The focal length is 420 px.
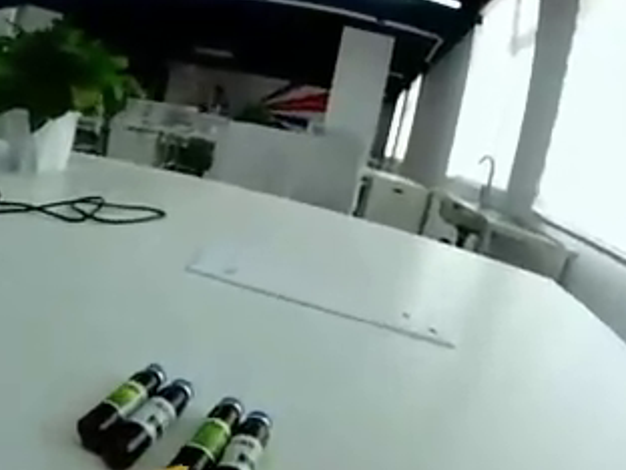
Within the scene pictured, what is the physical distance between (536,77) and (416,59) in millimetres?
3635

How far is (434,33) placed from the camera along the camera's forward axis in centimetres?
481.7

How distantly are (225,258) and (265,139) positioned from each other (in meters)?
0.943

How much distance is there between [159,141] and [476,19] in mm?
3710

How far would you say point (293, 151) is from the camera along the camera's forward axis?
136.9 centimetres

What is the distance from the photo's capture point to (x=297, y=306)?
0.418 metres

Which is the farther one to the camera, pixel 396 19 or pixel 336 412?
pixel 396 19

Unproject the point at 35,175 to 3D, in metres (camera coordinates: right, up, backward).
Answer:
(-0.522, 0.125, -0.682)

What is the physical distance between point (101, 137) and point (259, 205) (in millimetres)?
4260

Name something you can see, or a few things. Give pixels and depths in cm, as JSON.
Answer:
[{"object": "white table", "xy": [476, 438], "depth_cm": 27.0}, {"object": "plant", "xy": [45, 77], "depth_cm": 62.6}]

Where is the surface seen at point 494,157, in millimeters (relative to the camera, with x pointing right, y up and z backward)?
(1364, 582, -2935)

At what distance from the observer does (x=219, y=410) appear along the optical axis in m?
0.211

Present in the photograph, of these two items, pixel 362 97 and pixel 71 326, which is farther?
pixel 362 97

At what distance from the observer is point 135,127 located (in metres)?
4.385

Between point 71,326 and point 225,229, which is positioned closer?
point 71,326

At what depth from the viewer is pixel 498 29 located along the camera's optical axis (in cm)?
317.0

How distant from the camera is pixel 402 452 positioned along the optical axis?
23.9 centimetres

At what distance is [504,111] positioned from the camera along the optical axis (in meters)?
2.889
